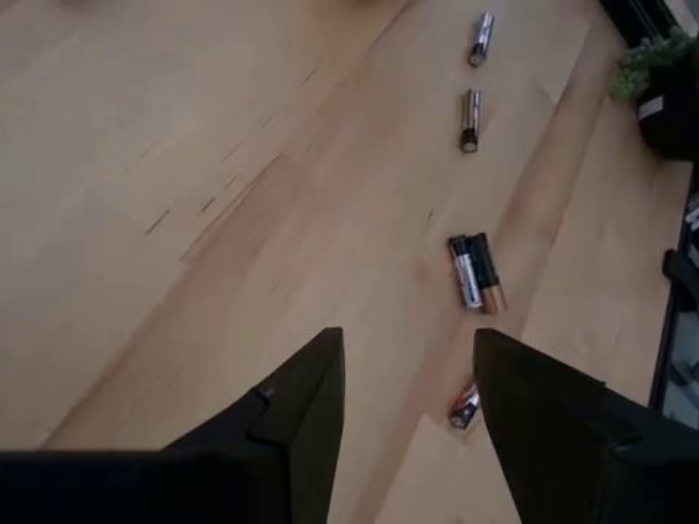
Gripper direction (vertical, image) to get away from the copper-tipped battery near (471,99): down.
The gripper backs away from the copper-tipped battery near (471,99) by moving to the left.
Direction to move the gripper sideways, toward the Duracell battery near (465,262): right.
